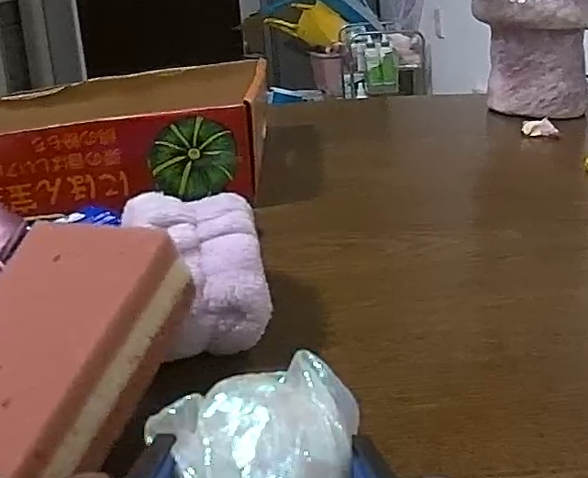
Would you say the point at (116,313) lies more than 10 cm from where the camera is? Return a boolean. true
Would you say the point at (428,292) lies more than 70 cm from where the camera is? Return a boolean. false
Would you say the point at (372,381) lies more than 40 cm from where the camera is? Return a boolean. false
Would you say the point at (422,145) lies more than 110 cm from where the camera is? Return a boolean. false
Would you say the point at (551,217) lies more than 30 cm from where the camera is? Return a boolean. true
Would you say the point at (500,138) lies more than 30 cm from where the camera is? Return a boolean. true
